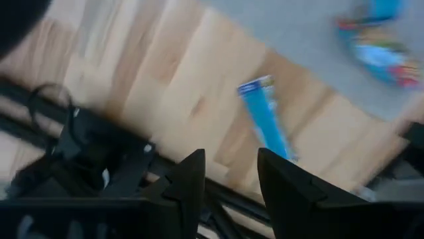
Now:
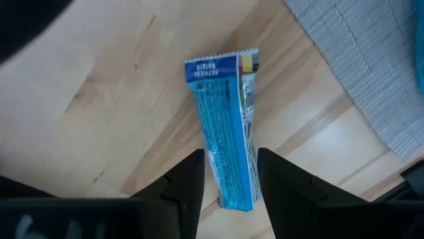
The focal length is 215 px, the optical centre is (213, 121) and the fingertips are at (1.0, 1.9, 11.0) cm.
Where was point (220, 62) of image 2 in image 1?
[254, 83]
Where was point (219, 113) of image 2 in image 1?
[257, 107]
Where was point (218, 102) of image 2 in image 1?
[256, 101]
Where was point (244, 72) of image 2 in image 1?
[266, 84]
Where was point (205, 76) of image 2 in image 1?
[248, 90]
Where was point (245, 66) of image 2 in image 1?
[267, 82]
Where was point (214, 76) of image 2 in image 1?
[252, 89]
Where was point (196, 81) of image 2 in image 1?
[244, 94]
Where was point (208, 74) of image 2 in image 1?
[249, 89]
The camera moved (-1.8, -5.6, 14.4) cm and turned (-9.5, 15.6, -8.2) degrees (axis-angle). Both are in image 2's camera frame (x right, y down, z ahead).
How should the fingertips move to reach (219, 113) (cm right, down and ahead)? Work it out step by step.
Same point in image 1: (257, 107)
Lens distortion: small
With the camera's turn undone = (257, 107) rotated by (9.5, -15.6, 8.2) degrees = (202, 73)
Shift in y = 73 − 113 = -40 px
Pixels from centre = 73 − 121 = -48 px
Depth = (focal length × move down − pixels from centre × move ahead) / shift = (215 × (-5.6) − (-48) × 14.4) / (-40) = (-1204 − (-691.2)) / (-40) = -512.8 / (-40) = 12.8 cm
Right of the camera = (x − centre x) × depth / focal length = (219 − 213) × 12.8 / 215 = 0.4 cm
Down from the camera = (y − centre y) × depth / focal length = (113 − 121) × 12.8 / 215 = -0.5 cm
Offset = (right, down, depth) − fingertips = (0.4, -0.5, 12.8) − (1.0, 1.9, 11.0) = (-0.6, -2.4, 1.8) cm
Between the fingers? no
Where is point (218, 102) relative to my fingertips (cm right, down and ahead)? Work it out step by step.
Same point in image 1: (256, 101)
Lens distortion: small
With the camera's turn undone = (256, 101) rotated by (9.5, -15.6, 8.2) degrees = (202, 67)
Shift in y = 67 − 102 = -35 px
Pixels from centre = 67 − 121 = -54 px
Depth = (focal length × move down − pixels from centre × move ahead) / shift = (215 × (-5.6) − (-54) × 14.4) / (-35) = (-1204 − (-777.6)) / (-35) = -426.4 / (-35) = 12.2 cm
Right of the camera = (x − centre x) × depth / focal length = (218 − 213) × 12.2 / 215 = 0.3 cm
Down from the camera = (y − centre y) × depth / focal length = (102 − 121) × 12.2 / 215 = -1.1 cm
Offset = (right, down, depth) − fingertips = (0.3, -1.1, 12.2) − (1.0, 1.9, 11.0) = (-0.7, -3.0, 1.2) cm
Between the fingers? no
